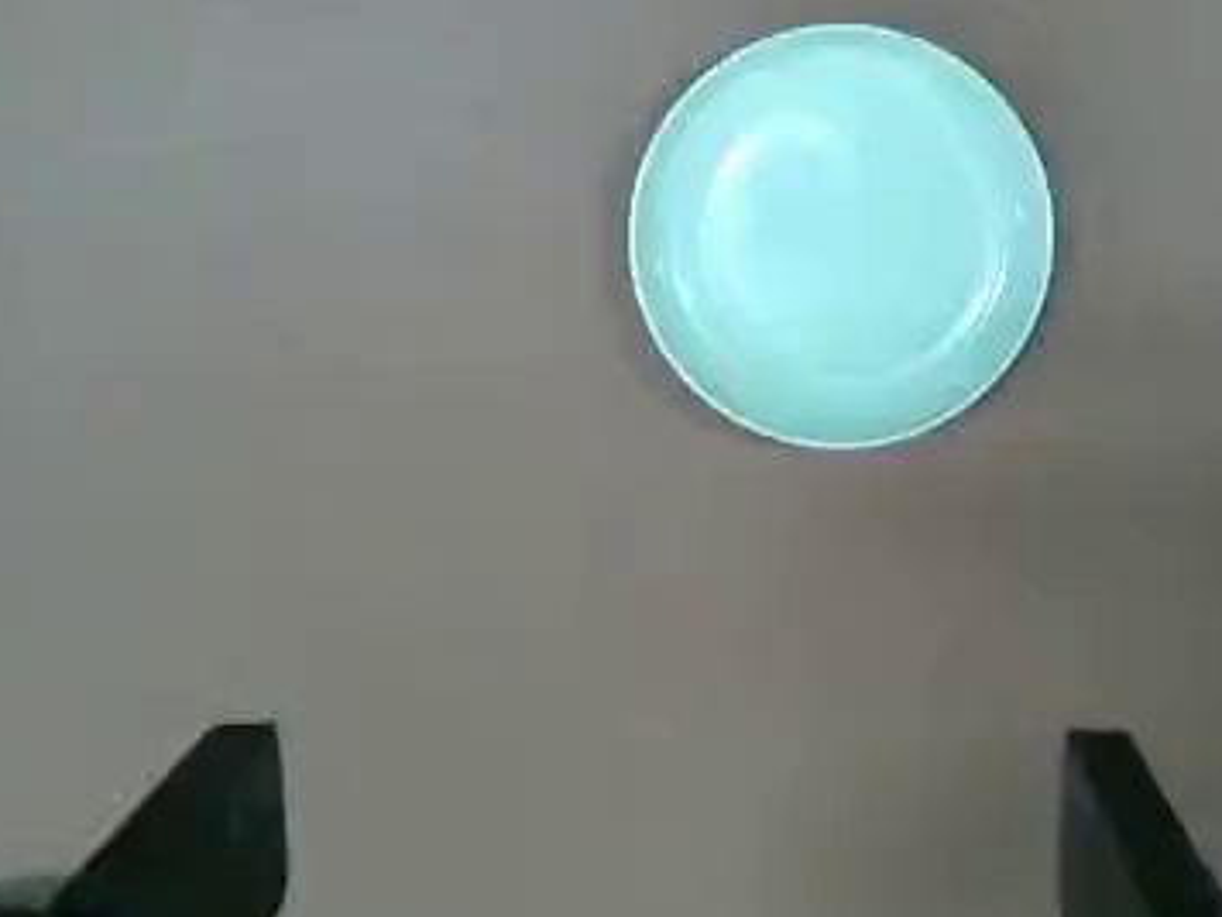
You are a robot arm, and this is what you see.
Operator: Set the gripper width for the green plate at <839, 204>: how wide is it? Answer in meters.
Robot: 0.200 meters
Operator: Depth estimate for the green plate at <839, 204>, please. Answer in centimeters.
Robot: 64.2 centimeters
